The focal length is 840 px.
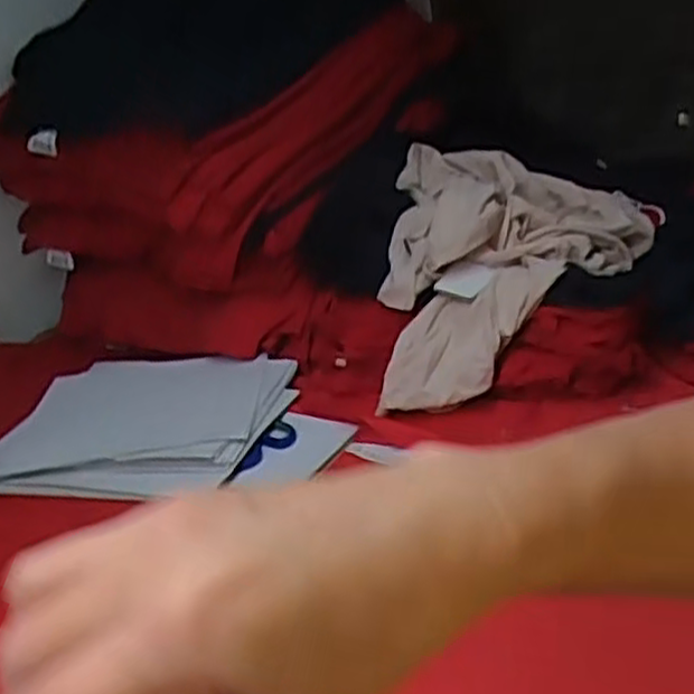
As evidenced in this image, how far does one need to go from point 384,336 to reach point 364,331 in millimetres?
26

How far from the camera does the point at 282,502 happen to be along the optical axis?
215 mm

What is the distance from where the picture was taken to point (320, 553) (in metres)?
0.200

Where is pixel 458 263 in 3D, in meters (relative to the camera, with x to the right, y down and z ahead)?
(0.116, -0.086, 0.872)

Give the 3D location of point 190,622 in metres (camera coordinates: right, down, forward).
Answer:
(-0.034, 0.060, 0.182)

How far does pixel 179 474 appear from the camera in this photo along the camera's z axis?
0.778 meters

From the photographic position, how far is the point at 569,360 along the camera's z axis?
812mm

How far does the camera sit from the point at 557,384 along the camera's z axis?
822 millimetres

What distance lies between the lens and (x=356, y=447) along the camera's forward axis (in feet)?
2.655

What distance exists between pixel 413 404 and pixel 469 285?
13.6 centimetres

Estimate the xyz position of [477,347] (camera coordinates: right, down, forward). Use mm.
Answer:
(128, 1, 822)

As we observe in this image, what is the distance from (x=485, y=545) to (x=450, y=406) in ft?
2.004

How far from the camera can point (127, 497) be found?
76.1cm

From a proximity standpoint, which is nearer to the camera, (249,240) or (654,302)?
(654,302)

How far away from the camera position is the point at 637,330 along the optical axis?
31.64 inches

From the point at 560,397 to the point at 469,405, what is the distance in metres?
0.091

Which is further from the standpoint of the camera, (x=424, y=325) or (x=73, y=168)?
(x=73, y=168)

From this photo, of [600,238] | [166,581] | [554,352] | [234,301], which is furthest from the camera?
[234,301]

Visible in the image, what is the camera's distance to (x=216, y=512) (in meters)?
0.207

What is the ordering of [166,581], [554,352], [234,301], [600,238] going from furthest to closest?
[234,301]
[600,238]
[554,352]
[166,581]

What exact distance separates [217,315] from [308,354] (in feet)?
0.464

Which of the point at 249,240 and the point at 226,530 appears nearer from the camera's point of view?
the point at 226,530
